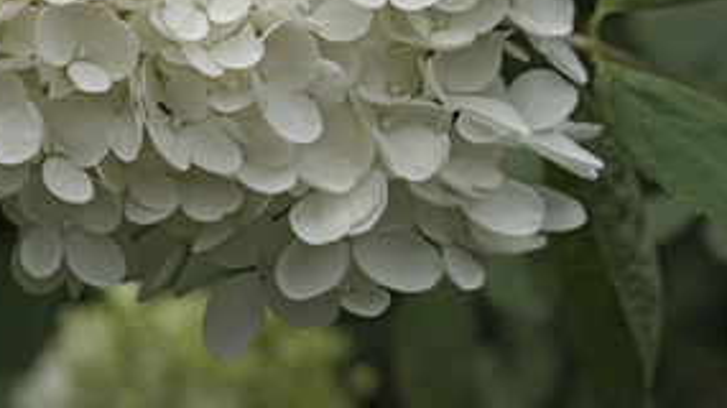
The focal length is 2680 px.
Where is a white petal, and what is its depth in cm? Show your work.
Pixel: (340, 210)
Opposite edges: (292, 228), (386, 192)
Size in pixels = sqrt((386 - 292)**2 + (228 - 192)**2) = 101 px
Physical size ~ 2.1 cm
Distance = focal length * physical size / size in pixels = 2680 * 2.1 / 101 = 55.7 cm
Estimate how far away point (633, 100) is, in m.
0.60
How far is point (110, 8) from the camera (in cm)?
55.5
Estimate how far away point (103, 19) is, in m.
0.55
